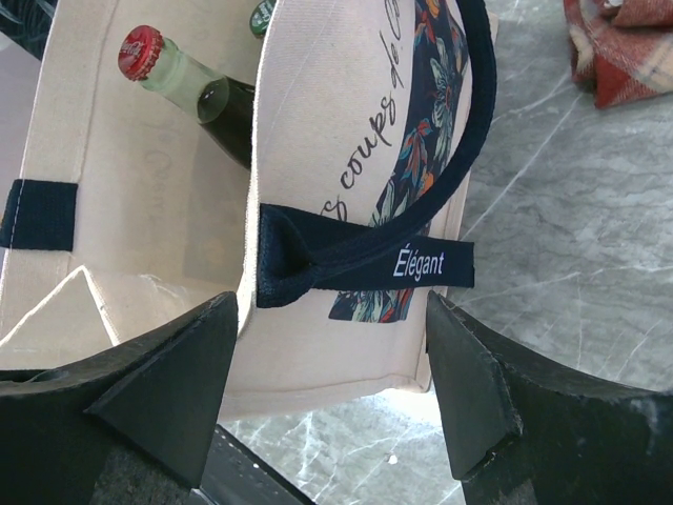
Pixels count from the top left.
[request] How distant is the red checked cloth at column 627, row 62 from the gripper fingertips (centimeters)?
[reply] 28.8
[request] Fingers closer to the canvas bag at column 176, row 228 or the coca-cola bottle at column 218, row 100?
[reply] coca-cola bottle
